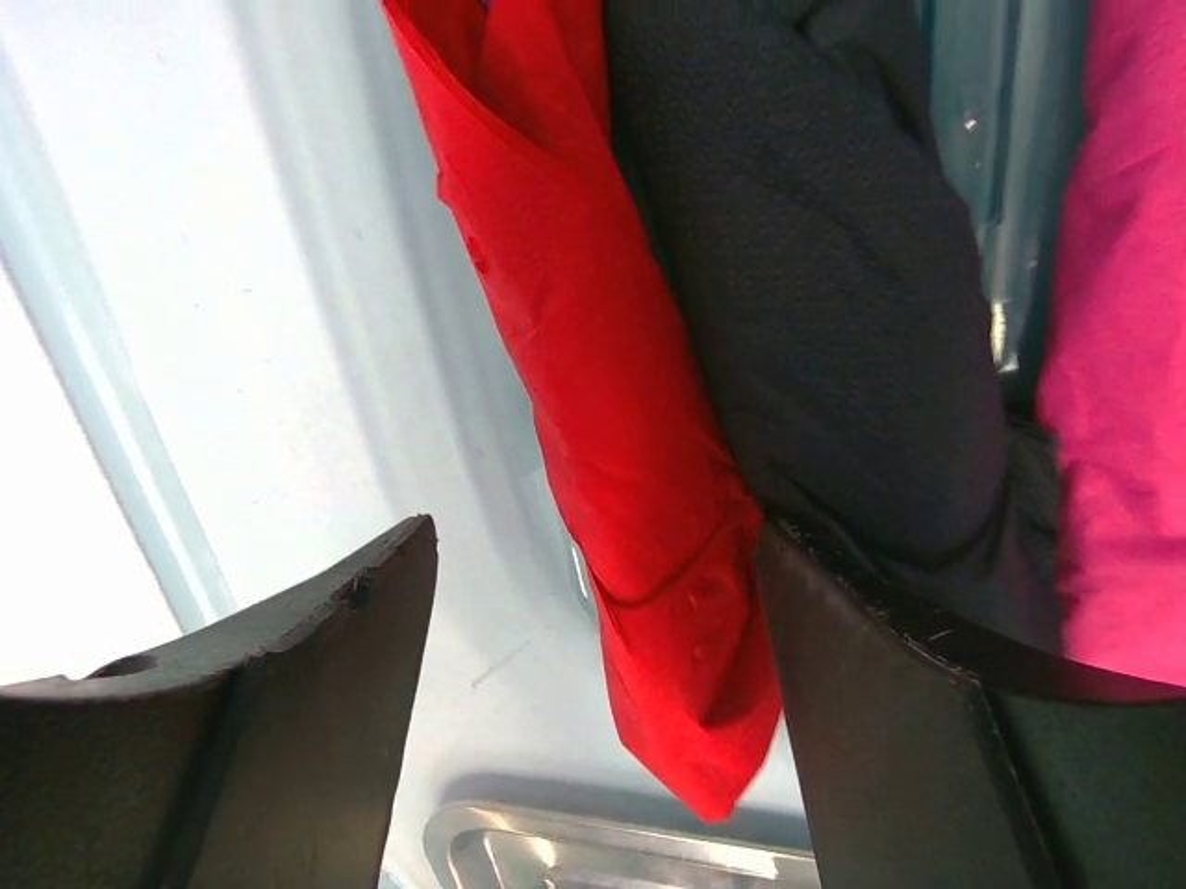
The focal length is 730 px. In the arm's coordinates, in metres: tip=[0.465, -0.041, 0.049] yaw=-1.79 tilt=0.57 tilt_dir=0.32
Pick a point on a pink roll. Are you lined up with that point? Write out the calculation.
Pink roll: pixel (1122, 334)
Where the gripper would land: (595, 531)
Offset right in the image ≈ 0.083 m
Offset up in the image ≈ 0.048 m
Image right, in the arm's axes = (cos(yaw), sin(yaw)) = (cos(-1.79), sin(-1.79)) = (-0.217, -0.976)
Image up, in the arm's axes = (-sin(yaw), cos(yaw)) = (0.976, -0.217)
Move = offset right × image right + offset up × image up = 0.083 × (-0.217, -0.976) + 0.048 × (0.976, -0.217) = (0.029, -0.091) m
Target = tip + move = (0.465, -0.041) + (0.029, -0.091) = (0.494, -0.132) m
Length of the move = √(0.029² + (-0.091)²) = 0.096 m
Lined up (within 0.02 m)? 0.096 ≥ 0.02, so no
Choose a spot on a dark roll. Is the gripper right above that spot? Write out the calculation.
Dark roll: pixel (797, 278)
Where the gripper would land: (595, 531)
Offset right in the image ≈ 0.036 m
Offset up in the image ≈ 0.054 m
Image right, in the arm's axes = (cos(yaw), sin(yaw)) = (cos(-1.79), sin(-1.79)) = (-0.217, -0.976)
Image up, in the arm's axes = (-sin(yaw), cos(yaw)) = (0.976, -0.217)
Move = offset right × image right + offset up × image up = 0.036 × (-0.217, -0.976) + 0.054 × (0.976, -0.217) = (0.045, -0.047) m
Target = tip + move = (0.465, -0.041) + (0.045, -0.047) = (0.510, -0.088) m
Length of the move = √(0.045² + (-0.047)²) = 0.065 m
Lined up (within 0.02 m)? 0.065 ≥ 0.02, so no
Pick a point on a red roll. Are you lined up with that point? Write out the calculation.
Red roll: pixel (593, 408)
Where the gripper would land: (595, 531)
Offset right in the image ≈ 0.004 m
Offset up in the image ≈ 0.031 m
Image right, in the arm's axes = (cos(yaw), sin(yaw)) = (cos(-1.79), sin(-1.79)) = (-0.217, -0.976)
Image up, in the arm's axes = (-sin(yaw), cos(yaw)) = (0.976, -0.217)
Move = offset right × image right + offset up × image up = 0.004 × (-0.217, -0.976) + 0.031 × (0.976, -0.217) = (0.029, -0.011) m
Target = tip + move = (0.465, -0.041) + (0.029, -0.011) = (0.494, -0.052) m
Length of the move = √(0.029² + (-0.011)²) = 0.031 m
Lined up (within 0.02 m)? 0.031 ≥ 0.02, so no
